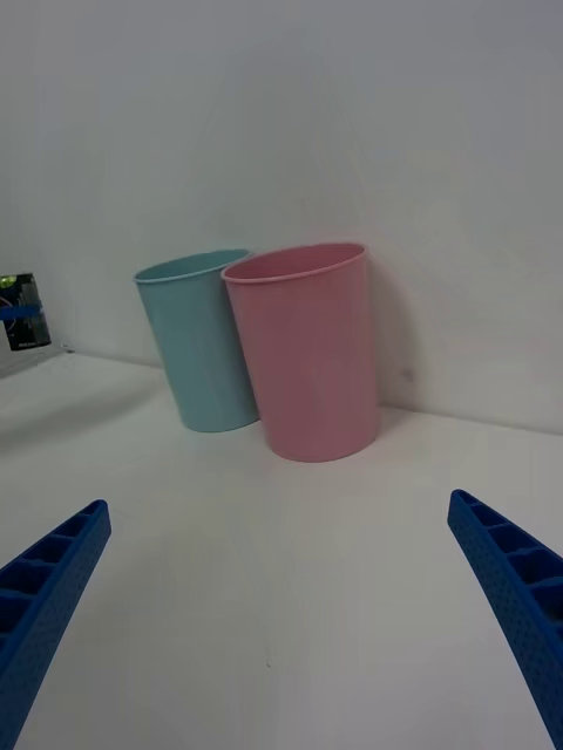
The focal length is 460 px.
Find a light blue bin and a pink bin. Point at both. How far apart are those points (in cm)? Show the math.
Light blue bin: pixel (192, 321), depth ≈ 57.8 cm
Pink bin: pixel (305, 334), depth ≈ 47.2 cm
Offset across the image ≈ 13.7 cm
Depth offset = 57.8 - 47.2 = 10.6 cm
Total distance = √(offset across the image² + depth offset²) = √(13.7² + 10.6²) = 17.3 cm
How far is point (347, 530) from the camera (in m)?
0.434
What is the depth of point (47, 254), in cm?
99.0
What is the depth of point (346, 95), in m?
0.487
